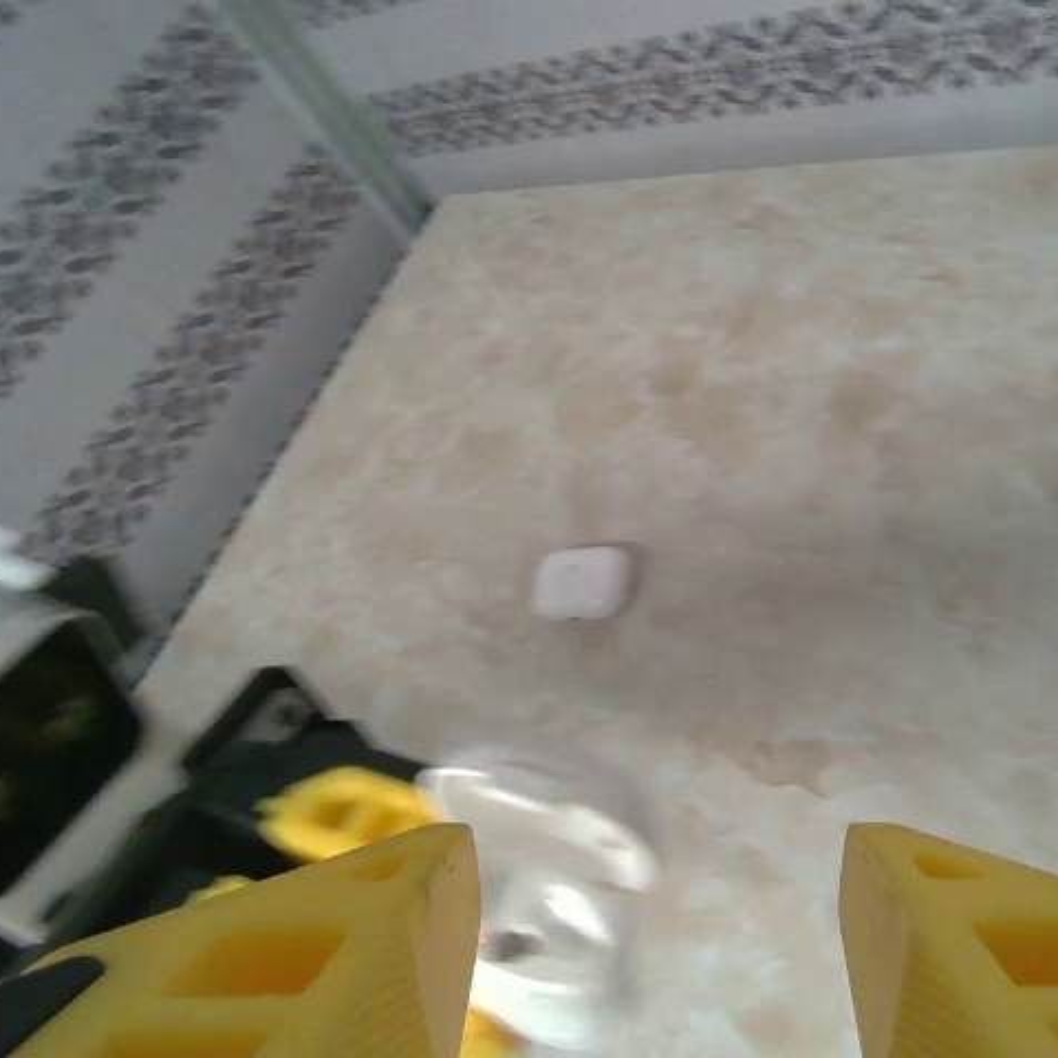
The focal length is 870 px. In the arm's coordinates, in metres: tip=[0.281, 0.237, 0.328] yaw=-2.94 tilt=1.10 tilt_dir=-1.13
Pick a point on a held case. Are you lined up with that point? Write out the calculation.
Held case: pixel (585, 583)
Spot straight below the gripper: (1001, 1046)
Offset right in the picture: about -0.177 m
Offset up in the picture: about 0.240 m
Picture right, in the arm's axes = (cos(yaw), sin(yaw)) = (cos(-2.94), sin(-2.94)) = (-0.980, -0.200)
Picture up, in the arm's axes = (-sin(yaw), cos(yaw)) = (0.200, -0.980)
Move = offset right * picture right + offset up * picture up = -0.177 * (-0.980, -0.200) + 0.240 * (0.200, -0.980) = (0.221, -0.200) m
Goal = tip + move = (0.281, 0.237) + (0.221, -0.200) = (0.502, 0.037) m
Length of the move = sqrt(0.221^2 + (-0.200)^2) = 0.298 m
Lined up (within 0.02 m)? 0.298 >= 0.02, so no
